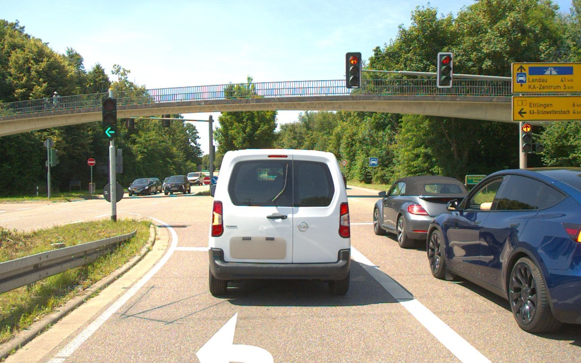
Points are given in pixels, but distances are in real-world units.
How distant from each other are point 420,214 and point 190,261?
4.83 metres

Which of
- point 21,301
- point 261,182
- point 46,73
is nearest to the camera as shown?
point 21,301

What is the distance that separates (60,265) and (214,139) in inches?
1649

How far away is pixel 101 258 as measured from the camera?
9.00 m

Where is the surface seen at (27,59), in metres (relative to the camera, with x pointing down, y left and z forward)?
(-12.15, 27.54, 57.70)

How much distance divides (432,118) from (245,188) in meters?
37.9

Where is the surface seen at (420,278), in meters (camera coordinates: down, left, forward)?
(1.38, -1.93, 8.33)

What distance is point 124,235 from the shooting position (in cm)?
1175

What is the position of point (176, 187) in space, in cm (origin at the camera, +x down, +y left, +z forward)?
(47, 931, 4541)

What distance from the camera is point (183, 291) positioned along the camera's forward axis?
730 cm

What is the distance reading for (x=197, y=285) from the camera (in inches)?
303

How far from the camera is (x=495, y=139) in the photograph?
48927 millimetres

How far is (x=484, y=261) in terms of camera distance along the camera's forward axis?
687 cm

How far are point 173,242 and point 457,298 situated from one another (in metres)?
7.02

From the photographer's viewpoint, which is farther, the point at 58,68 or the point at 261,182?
the point at 58,68

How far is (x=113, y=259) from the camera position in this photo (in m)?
9.16

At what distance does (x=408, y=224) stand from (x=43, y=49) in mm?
56647

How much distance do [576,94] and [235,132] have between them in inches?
1062

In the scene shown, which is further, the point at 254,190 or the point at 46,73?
the point at 46,73

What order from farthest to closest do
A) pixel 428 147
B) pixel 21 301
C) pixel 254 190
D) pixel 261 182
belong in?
pixel 428 147 → pixel 261 182 → pixel 254 190 → pixel 21 301

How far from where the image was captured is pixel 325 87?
3613cm

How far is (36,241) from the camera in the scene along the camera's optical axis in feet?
37.2

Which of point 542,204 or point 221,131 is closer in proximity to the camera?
point 542,204
